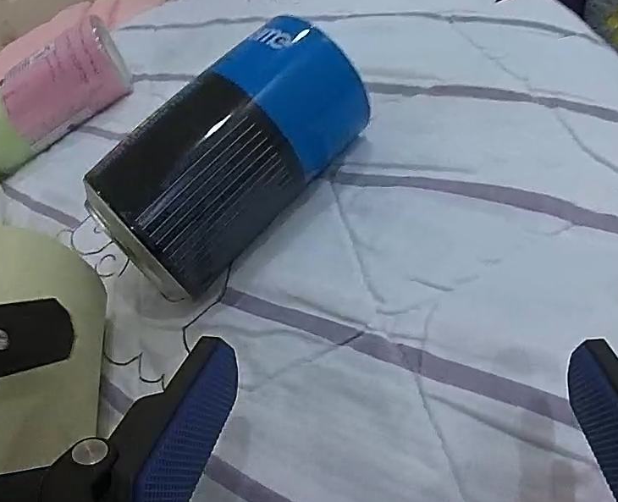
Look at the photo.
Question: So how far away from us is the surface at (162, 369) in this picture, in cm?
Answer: Around 18.9 cm.

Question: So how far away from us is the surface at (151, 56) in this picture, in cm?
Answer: Around 38.8 cm.

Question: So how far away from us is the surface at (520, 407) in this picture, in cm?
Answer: Around 13.2 cm.

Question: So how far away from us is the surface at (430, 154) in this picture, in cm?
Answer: Around 20.4 cm.

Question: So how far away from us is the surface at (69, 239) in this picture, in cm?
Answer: Around 26.8 cm.

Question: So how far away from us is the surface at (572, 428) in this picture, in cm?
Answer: Around 12.4 cm.

